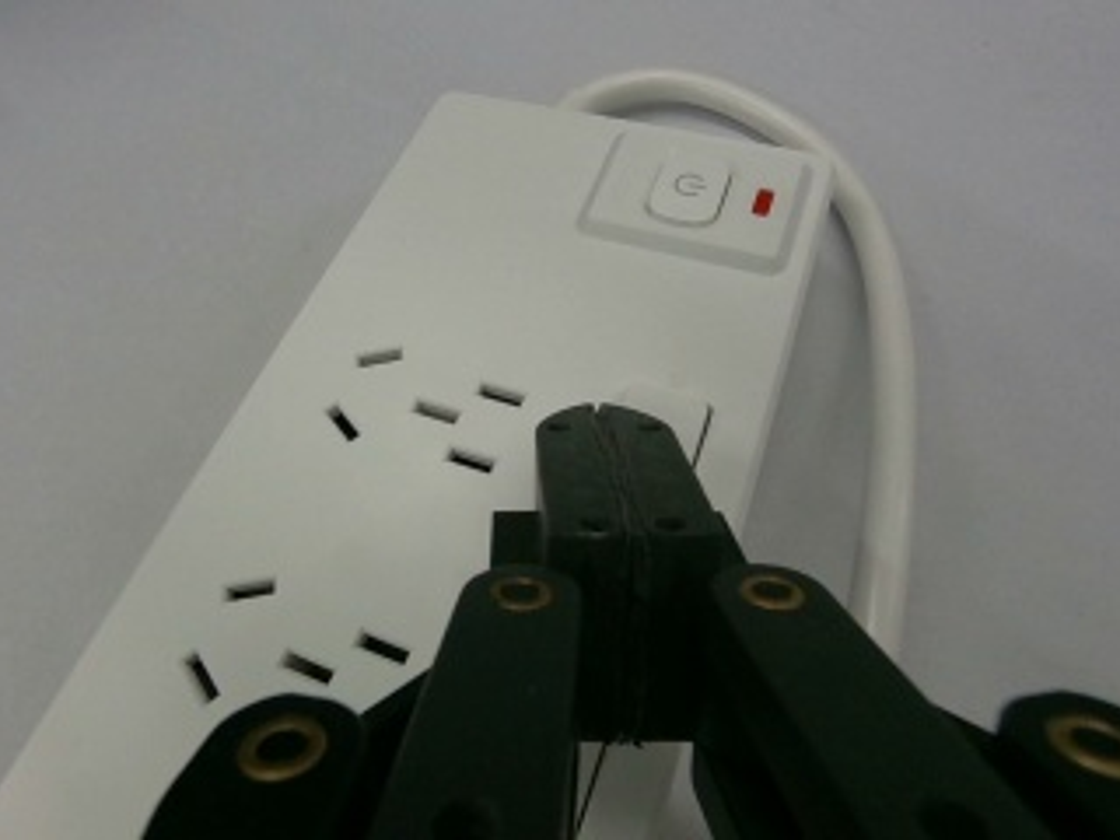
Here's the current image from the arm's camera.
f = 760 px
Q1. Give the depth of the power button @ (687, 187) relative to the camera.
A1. about 0.142 meters

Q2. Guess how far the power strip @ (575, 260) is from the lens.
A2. about 0.139 meters

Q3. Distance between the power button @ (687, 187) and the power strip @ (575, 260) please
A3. about 0.026 meters

